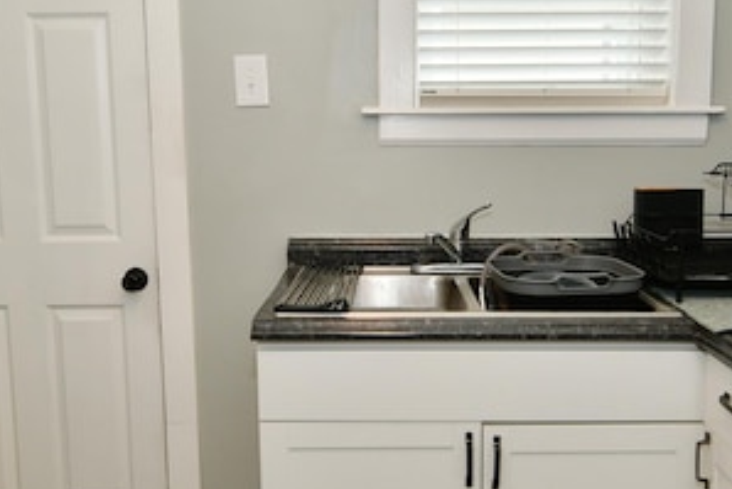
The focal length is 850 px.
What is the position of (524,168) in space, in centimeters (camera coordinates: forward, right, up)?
(228, 43, 21)

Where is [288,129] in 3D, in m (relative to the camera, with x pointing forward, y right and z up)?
(2.29, -0.21, 0.31)

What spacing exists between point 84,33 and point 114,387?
982 millimetres

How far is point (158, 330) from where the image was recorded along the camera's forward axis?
239 cm

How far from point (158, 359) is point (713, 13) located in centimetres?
177

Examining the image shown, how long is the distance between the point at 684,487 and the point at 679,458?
6cm

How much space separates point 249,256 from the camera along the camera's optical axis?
2.33m

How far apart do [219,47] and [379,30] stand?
428 millimetres

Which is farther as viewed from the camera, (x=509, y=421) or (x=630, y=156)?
(x=630, y=156)

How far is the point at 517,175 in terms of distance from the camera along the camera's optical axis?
229 cm

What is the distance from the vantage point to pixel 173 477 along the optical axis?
2407mm

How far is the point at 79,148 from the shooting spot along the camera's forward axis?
2.34m

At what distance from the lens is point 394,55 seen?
2243 millimetres

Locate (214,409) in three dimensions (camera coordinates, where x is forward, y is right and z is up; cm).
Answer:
(239, -43, -47)

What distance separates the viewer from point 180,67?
89.5 inches

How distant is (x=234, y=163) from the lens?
2.31 m

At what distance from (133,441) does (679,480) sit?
1498 mm

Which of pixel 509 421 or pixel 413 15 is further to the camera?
pixel 413 15

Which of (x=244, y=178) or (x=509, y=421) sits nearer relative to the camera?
(x=509, y=421)

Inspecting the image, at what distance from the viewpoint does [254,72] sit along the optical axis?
227 centimetres

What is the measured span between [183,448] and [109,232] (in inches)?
25.3
